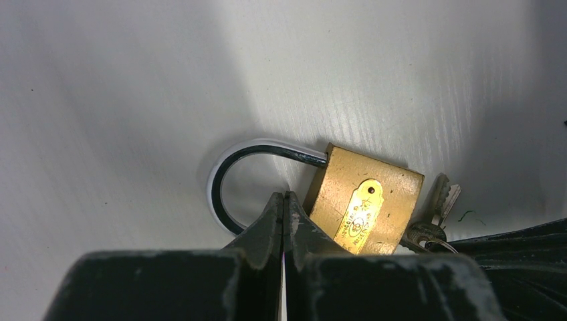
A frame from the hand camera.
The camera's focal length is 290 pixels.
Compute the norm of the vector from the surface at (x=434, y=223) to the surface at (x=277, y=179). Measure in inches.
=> Roughly 3.6 in.
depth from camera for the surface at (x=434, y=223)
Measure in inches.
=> Roughly 6.3 in.
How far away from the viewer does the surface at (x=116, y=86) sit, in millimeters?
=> Roughly 129 mm.
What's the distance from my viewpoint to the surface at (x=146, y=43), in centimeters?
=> Roughly 12.5 cm.
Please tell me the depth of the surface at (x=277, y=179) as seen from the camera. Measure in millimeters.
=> Roughly 147 mm.
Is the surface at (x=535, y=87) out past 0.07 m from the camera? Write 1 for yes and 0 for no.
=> 1
